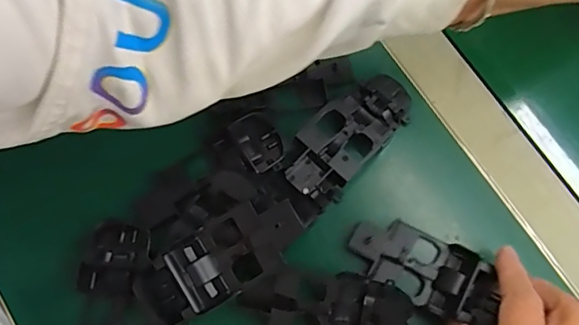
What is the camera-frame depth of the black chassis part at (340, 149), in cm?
32.6
